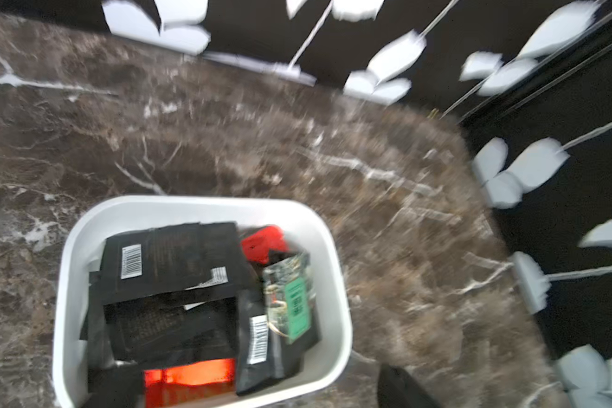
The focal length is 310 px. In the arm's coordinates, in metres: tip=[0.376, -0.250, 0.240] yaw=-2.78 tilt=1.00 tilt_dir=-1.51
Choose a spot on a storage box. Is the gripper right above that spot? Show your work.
Storage box: at (126, 213)
Spot straight below the gripper: (166, 377)
Error right in the image: about -0.050 m
Error up in the image: about 0.122 m
Image right, in the arm's axes = (cos(yaw), sin(yaw)) = (cos(-2.78), sin(-2.78)) = (-0.935, -0.354)
Image up, in the arm's axes = (-sin(yaw), cos(yaw)) = (0.354, -0.935)
Move = error right * image right + error up * image up = -0.050 * (-0.935, -0.354) + 0.122 * (0.354, -0.935) = (0.090, -0.096) m
Goal = tip + move = (0.376, -0.250) + (0.090, -0.096) = (0.466, -0.346) m
Distance to move = sqrt(0.090^2 + (-0.096)^2) = 0.132 m
Lined up (within 0.02 m)? 0.132 >= 0.02, so no
